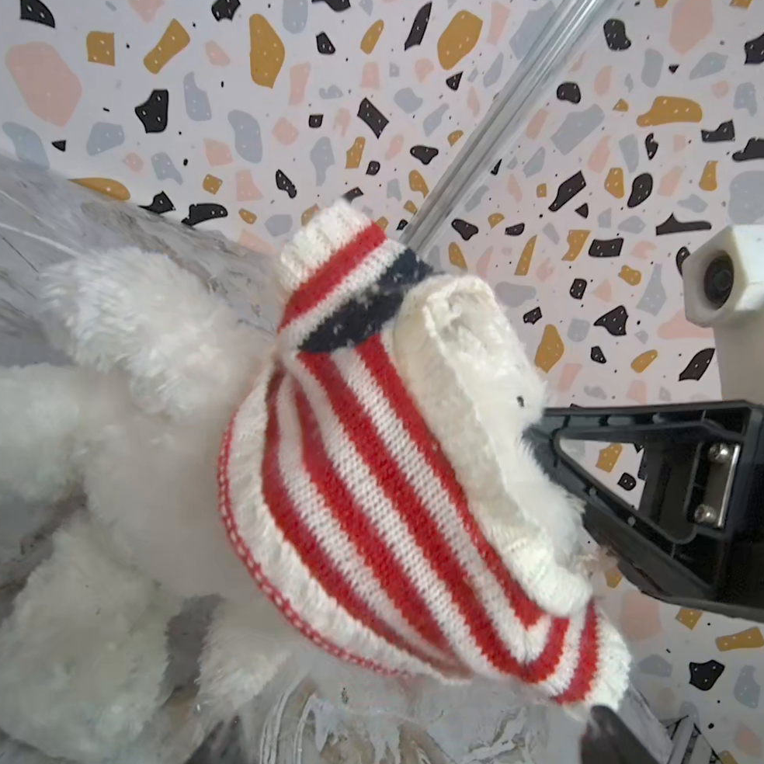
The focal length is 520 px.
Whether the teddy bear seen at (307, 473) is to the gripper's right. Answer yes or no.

no

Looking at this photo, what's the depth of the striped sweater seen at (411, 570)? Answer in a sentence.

The striped sweater seen at (411, 570) sits about 0.146 m away.

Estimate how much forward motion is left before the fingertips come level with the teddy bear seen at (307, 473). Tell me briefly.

Approx. 0.069 m.

